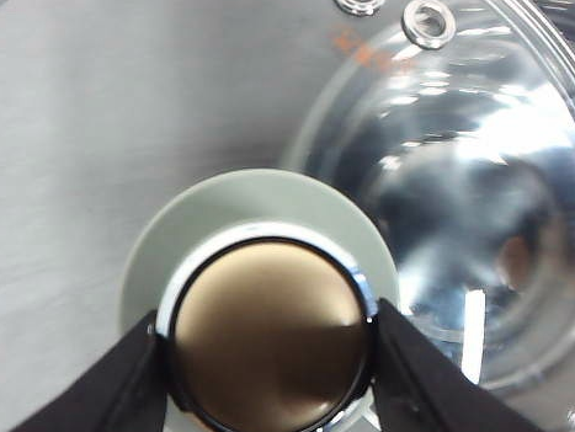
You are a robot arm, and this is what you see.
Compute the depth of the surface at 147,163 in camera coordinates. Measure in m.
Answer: 0.412m
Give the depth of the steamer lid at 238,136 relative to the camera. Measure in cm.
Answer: 41.9cm
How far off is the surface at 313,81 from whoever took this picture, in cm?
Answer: 42.6cm
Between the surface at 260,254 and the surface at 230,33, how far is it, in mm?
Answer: 350mm
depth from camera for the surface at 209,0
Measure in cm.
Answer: 42.6cm
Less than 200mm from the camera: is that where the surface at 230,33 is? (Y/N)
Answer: N
